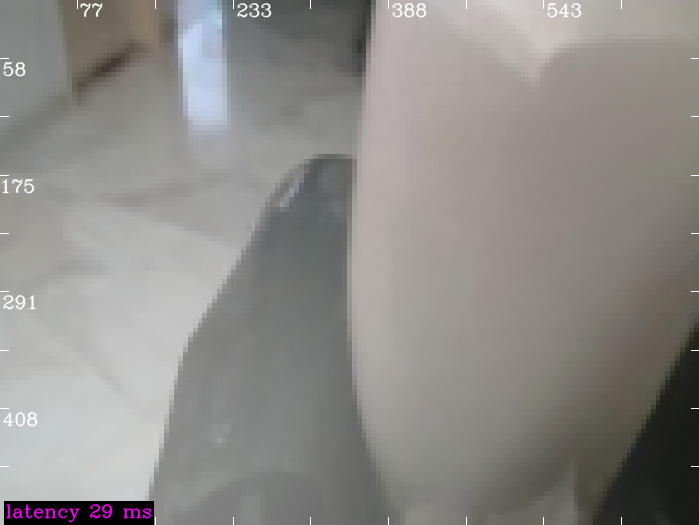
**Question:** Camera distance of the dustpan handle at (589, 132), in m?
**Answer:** About 0.060 m.

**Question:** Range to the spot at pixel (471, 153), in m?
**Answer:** About 0.064 m.

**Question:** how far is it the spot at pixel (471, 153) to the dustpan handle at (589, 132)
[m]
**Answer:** About 0.010 m.

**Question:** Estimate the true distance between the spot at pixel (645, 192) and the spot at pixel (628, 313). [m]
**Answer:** About 0.014 m.

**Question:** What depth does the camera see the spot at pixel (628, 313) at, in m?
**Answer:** About 0.069 m.

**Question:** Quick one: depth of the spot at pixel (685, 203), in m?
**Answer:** About 0.062 m.

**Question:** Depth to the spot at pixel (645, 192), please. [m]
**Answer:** About 0.061 m.

